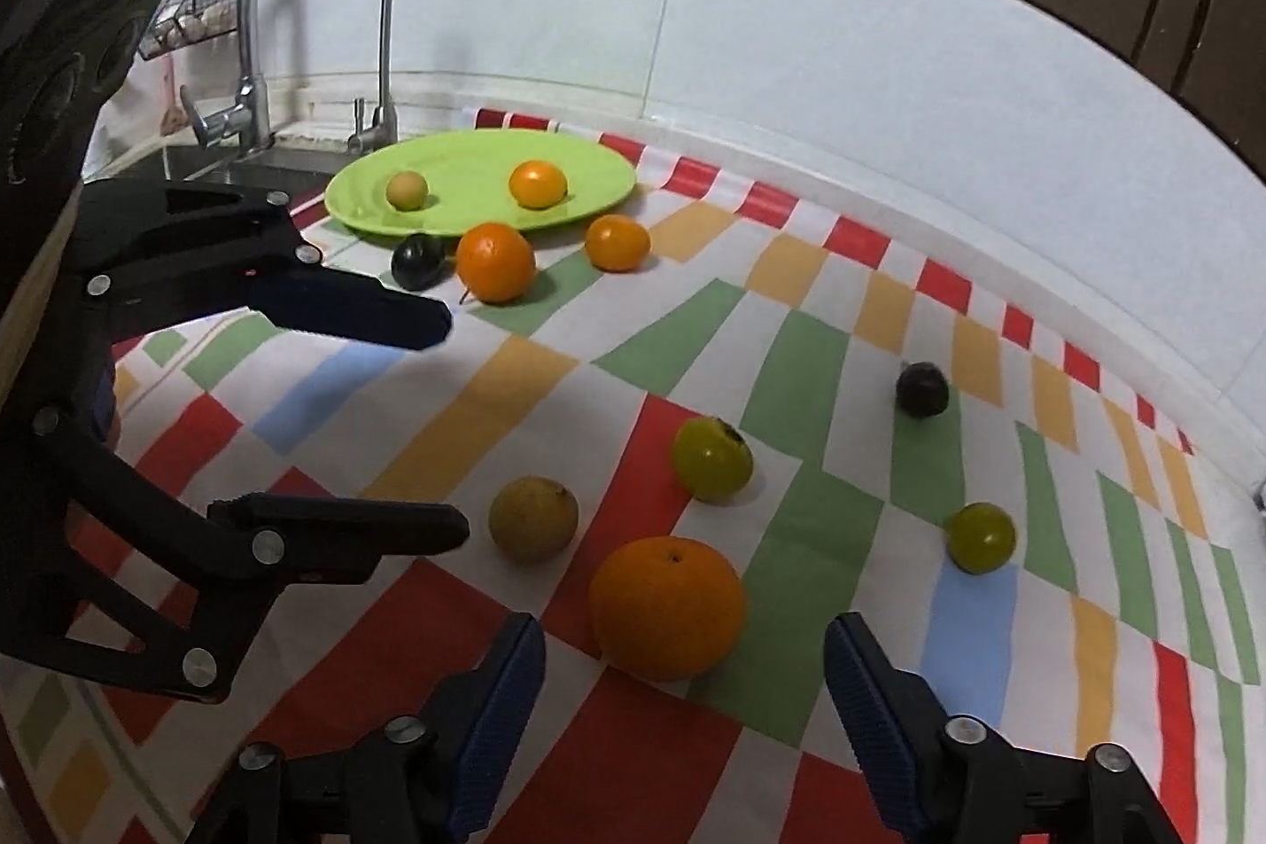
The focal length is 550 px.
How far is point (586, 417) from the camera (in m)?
0.205
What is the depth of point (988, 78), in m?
0.265
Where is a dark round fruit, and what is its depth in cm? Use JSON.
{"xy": [924, 394], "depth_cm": 24.0}
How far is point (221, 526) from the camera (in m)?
0.076
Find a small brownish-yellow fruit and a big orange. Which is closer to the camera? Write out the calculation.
Small brownish-yellow fruit: pixel (535, 510), depth: about 14.9 cm
Big orange: pixel (664, 602), depth: about 12.9 cm
Depths: 12.9 < 14.9
Closer: big orange
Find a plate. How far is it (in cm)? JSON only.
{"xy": [466, 166], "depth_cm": 34.4}
